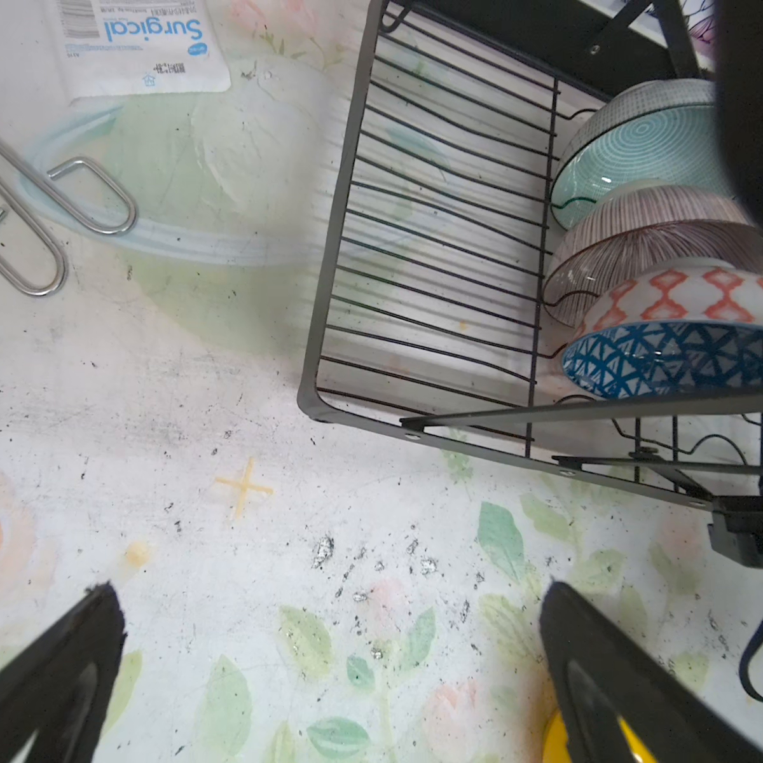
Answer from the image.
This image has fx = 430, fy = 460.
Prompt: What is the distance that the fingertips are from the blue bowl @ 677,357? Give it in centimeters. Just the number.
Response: 20.1

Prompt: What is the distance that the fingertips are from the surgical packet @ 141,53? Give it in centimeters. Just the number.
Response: 30.7

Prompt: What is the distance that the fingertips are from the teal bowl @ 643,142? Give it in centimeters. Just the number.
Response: 34.0

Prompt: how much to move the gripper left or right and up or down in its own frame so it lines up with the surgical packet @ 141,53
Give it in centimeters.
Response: left: 11.4 / up: 13.1

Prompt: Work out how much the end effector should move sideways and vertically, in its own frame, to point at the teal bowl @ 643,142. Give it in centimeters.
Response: right: 20.9 / up: 8.6

